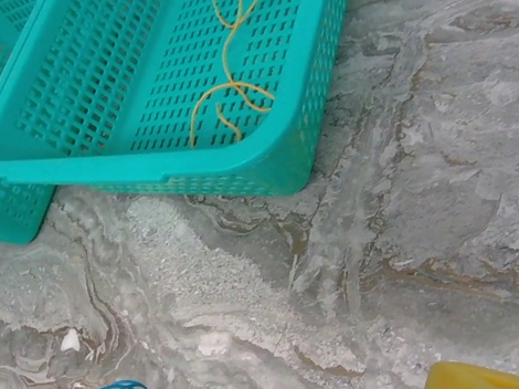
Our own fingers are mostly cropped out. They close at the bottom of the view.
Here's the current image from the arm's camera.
Ignoring sideways offset, the teal basket at (114, 62) is ahead of the fingertips along the approach axis by 360 millimetres.
The off-center distance of the teal basket at (114, 62) from the gripper centerline is 88 millimetres to the left.
In the end effector frame, the vertical misalignment between the approach axis and the teal basket at (114, 62) is 37 millimetres up.
